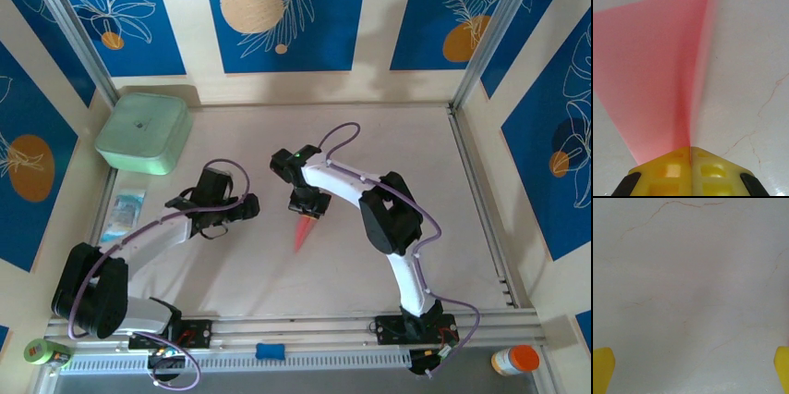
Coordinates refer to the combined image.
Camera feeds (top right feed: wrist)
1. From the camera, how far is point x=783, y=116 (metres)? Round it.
The depth is 0.13 metres.
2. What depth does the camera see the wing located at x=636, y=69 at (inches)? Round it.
4 inches, roughly.
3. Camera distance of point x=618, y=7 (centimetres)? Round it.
I'd say 9 centimetres.
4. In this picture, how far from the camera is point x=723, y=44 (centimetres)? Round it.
It's about 10 centimetres away.
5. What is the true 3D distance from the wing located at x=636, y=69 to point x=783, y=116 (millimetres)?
Best guess: 120 millimetres.
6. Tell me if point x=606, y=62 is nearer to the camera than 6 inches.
yep
